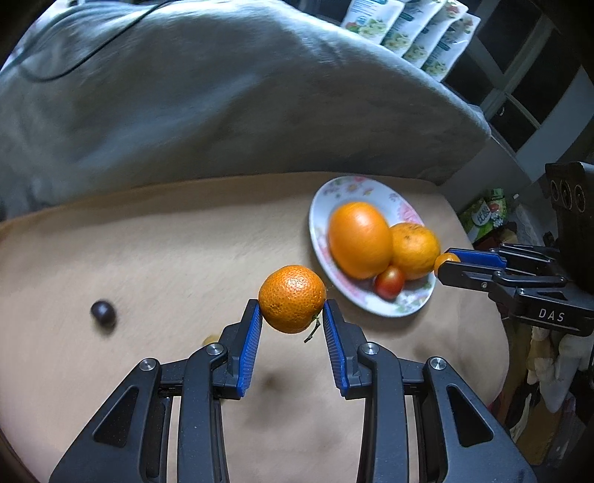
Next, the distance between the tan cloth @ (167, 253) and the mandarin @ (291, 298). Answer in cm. 13.0 centimeters.
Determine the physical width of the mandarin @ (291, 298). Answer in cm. 3.2 centimeters.
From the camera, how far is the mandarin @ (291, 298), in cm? 10.5 centimeters.
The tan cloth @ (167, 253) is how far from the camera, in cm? 17.6 centimeters.
